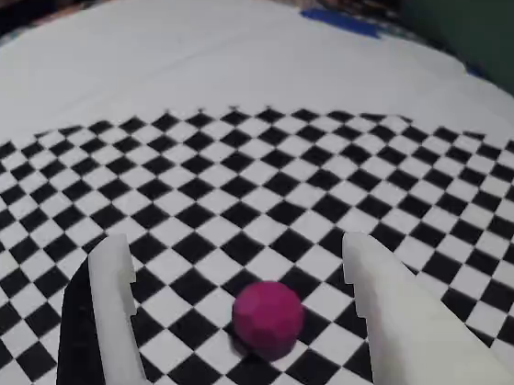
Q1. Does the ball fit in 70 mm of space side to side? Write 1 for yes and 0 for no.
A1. 1

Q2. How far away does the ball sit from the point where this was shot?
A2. 214 mm

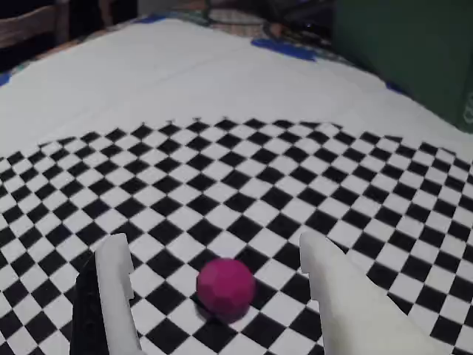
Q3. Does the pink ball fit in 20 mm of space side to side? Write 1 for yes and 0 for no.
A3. 0

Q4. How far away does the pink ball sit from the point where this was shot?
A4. 211 mm

